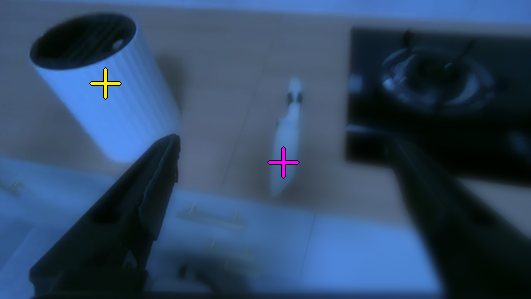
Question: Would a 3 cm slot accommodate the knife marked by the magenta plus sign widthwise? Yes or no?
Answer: No

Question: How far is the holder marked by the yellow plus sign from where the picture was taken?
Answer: The camera is 36.4 cm from the holder marked by the yellow plus sign.

